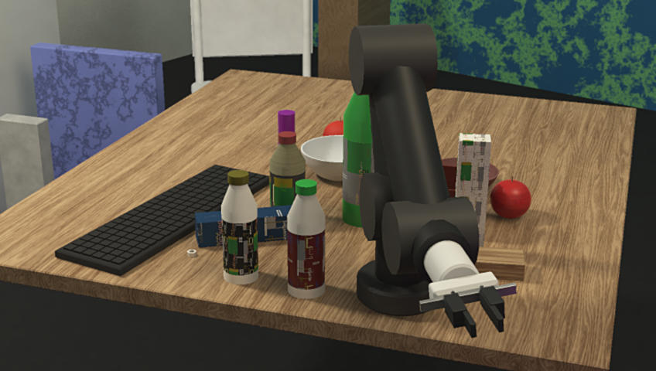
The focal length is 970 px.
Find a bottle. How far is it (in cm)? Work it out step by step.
Location: (305, 243)
Edges: (306, 179), (306, 298)
Size in the image = 298 − 179 = 119 px
Physical size ≈ 17.5 cm
Depth = focal length × physical size ÷ size in the image = 970 × 17.5 ÷ 119 = 142.6 cm
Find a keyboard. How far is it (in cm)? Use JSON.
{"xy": [154, 223], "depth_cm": 159.9}
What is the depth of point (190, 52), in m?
5.62
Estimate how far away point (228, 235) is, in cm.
141.5
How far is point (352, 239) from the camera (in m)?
1.59
